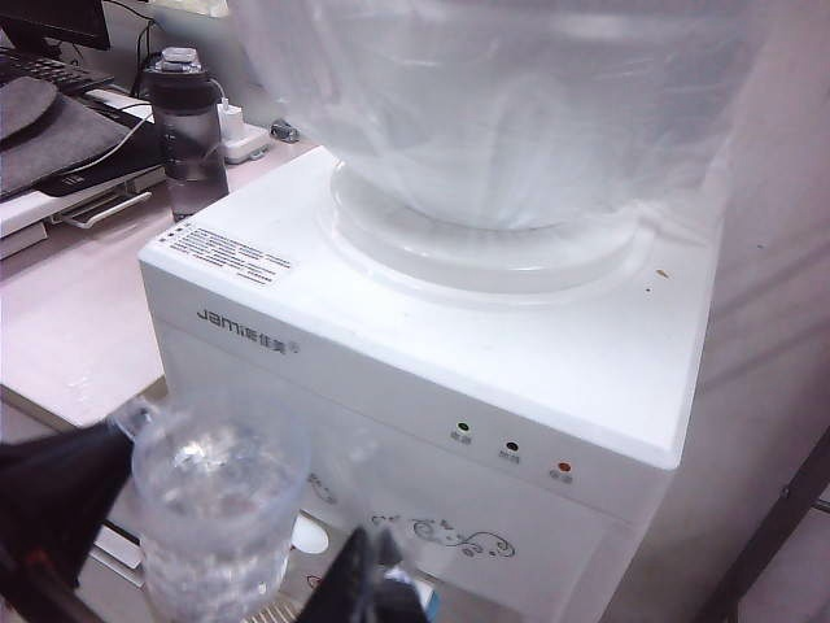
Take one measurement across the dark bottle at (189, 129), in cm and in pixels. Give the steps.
True span ~ 6.6 cm
Opposite edges: (159, 136), (219, 124)
Span in pixels = sqrt((219 - 159)**2 + (136 - 124)**2) = 61 px
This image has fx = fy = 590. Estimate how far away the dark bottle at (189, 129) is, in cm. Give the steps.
Depth = focal length * true span / span in pixels = 590 * 6.6 / 61 = 63.8 cm
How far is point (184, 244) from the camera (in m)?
0.334
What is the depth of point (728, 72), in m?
0.236
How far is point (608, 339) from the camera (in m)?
0.297
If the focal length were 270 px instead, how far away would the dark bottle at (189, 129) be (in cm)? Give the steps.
Depth = focal length * true span / span in pixels = 270 * 6.6 / 61 = 29.2 cm
